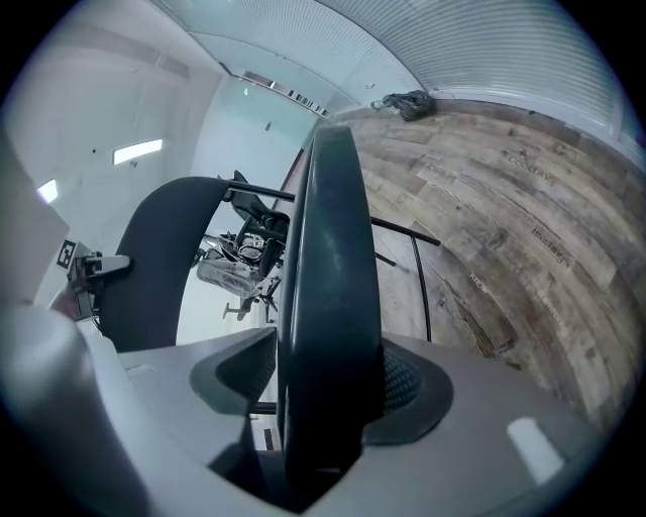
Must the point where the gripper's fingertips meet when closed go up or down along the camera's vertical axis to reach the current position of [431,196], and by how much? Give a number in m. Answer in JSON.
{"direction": "up", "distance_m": 0.345}

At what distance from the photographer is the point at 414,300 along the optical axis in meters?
0.587

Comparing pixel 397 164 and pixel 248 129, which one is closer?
pixel 397 164

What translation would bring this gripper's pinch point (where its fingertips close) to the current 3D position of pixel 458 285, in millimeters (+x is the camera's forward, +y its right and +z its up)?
(338, 519, -51)

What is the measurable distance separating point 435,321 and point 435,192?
58.0cm

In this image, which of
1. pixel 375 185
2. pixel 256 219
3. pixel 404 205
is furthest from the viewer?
pixel 256 219

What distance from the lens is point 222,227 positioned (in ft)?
11.627

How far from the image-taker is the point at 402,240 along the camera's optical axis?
716 millimetres

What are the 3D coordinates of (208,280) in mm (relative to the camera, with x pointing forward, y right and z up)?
(1297, -1097, -228)

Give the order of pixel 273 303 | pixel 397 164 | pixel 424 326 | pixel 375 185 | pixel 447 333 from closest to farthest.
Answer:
pixel 447 333 → pixel 424 326 → pixel 397 164 → pixel 375 185 → pixel 273 303

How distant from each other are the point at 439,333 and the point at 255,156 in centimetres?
428.6

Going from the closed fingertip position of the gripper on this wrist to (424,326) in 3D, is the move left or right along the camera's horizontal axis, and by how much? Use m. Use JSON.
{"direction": "right", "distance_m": 0.428}

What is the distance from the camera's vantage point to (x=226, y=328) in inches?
88.16

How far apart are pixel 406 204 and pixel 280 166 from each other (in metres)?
3.675

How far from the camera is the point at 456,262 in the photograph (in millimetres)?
469

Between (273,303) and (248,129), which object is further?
(248,129)

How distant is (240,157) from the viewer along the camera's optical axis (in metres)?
3.024

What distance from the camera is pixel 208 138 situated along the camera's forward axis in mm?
2527

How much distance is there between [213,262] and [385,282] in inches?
62.34

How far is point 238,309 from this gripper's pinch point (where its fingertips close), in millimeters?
1879

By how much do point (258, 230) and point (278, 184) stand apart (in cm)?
331.6

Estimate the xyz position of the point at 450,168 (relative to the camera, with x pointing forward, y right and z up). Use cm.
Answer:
(53.3, 62.3, 42.5)

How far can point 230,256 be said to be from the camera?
1.271 metres

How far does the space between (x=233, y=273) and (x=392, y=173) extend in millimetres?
1712

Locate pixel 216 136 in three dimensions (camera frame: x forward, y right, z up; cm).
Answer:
(255.8, -238.5, 277.4)

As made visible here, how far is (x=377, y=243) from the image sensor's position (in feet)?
2.798

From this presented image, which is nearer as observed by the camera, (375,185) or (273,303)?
(375,185)
